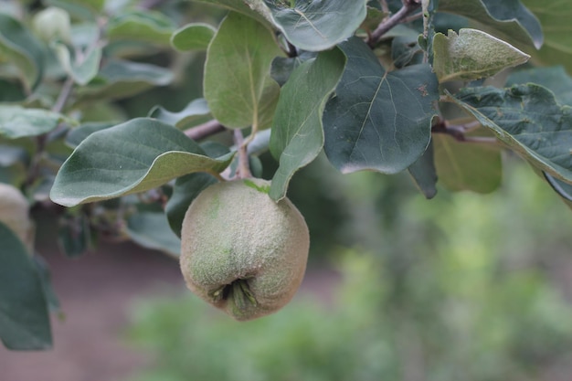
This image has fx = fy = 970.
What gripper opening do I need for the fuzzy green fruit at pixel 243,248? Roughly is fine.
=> Approximately 6 centimeters.
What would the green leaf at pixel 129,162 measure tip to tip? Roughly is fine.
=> About 8 centimeters.
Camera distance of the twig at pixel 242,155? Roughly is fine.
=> It's about 50 centimeters away.
